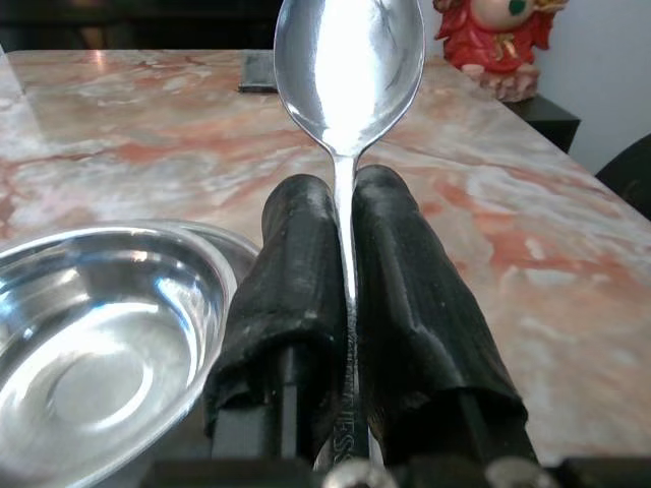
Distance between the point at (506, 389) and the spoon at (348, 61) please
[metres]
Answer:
Around 0.089m.
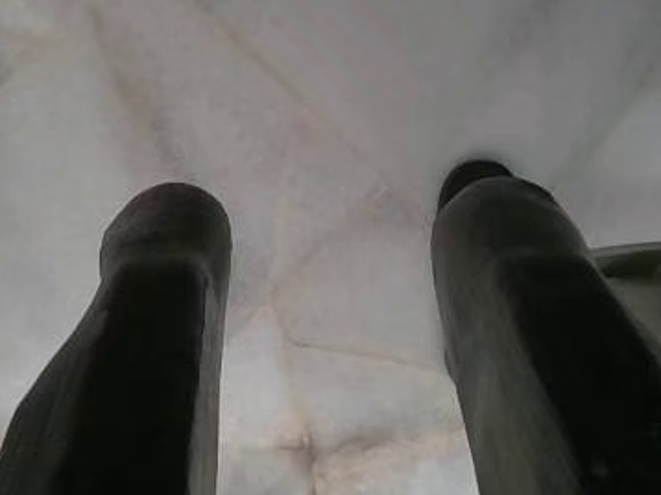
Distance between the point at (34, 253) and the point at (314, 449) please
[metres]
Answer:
Around 0.293m.
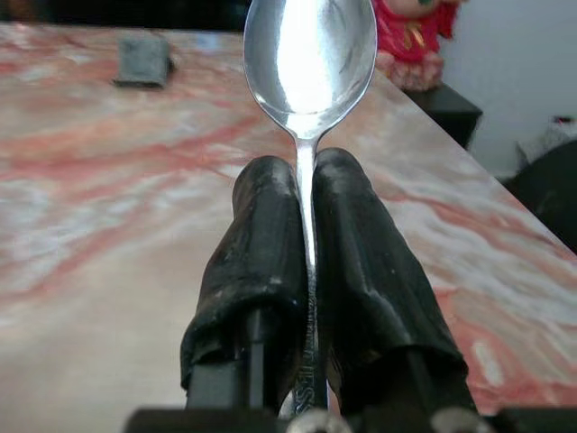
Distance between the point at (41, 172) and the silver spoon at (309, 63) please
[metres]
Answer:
Around 0.276m.
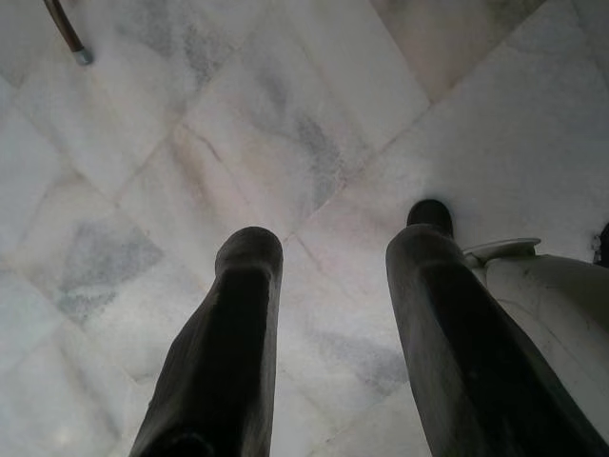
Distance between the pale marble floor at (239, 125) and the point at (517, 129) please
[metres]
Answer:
Around 0.425m.
